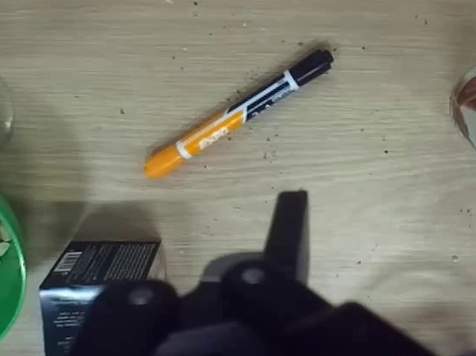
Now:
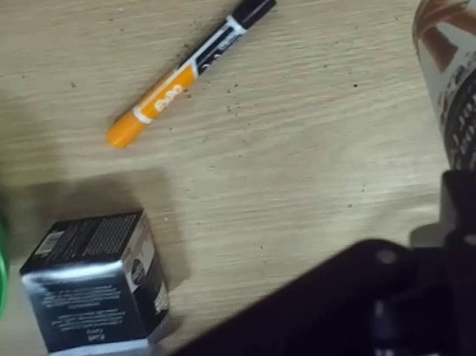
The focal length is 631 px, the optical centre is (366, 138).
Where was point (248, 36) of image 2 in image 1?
[299, 92]
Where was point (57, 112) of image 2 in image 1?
[100, 135]
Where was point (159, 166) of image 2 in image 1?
[186, 201]
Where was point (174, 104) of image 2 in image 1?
[216, 144]
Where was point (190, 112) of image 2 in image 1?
[227, 154]
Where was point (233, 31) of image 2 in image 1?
[288, 86]
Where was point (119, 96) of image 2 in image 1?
[164, 129]
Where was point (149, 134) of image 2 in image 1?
[183, 168]
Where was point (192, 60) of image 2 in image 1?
[243, 106]
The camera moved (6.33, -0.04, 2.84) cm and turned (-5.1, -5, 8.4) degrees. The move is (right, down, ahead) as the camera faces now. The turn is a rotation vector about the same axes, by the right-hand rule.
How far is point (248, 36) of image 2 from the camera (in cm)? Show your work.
In image 1: (299, 92)
Lens distortion: small
Without the rotation = (299, 92) rotated by (5.1, 5, -8.4) degrees = (344, 42)
Shift in x = 344 - 248 = 96 px
Pixels from centre = 344 - 366 = -22 px
Depth = (focal length × move right - pixels from centre × move ahead) / shift = (631 × 6.33 - (-22) × 2.84) / 96 = (3994.23 - (-62.48)) / 96 = 4056.71 / 96 = 42.3 cm
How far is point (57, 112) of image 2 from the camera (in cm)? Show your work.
In image 1: (100, 135)
Lens distortion: small
Without the rotation = (100, 135) rotated by (5.1, 5, -8.4) degrees = (160, 114)
Shift in x = 160 - 57 = 103 px
Pixels from centre = 160 - 366 = -206 px
Depth = (focal length × move right - pixels from centre × move ahead) / shift = (631 × 6.33 - (-206) × 2.84) / 103 = (3994.23 - (-585.04)) / 103 = 4579.27 / 103 = 44.5 cm
